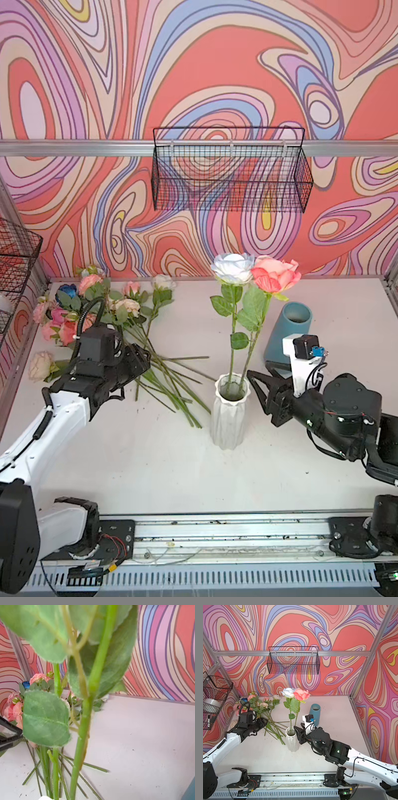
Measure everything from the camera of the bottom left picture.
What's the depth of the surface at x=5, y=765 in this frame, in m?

Close to 0.490 meters.

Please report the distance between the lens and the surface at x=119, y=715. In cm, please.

Roughly 63.0 centimeters.

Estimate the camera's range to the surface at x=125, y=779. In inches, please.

Looks like 17.3 inches.

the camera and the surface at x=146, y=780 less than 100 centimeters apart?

Yes.

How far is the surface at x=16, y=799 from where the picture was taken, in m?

It's about 0.402 meters away.

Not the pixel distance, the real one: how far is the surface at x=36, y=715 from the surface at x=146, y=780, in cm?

That's roughly 40.4 centimeters.

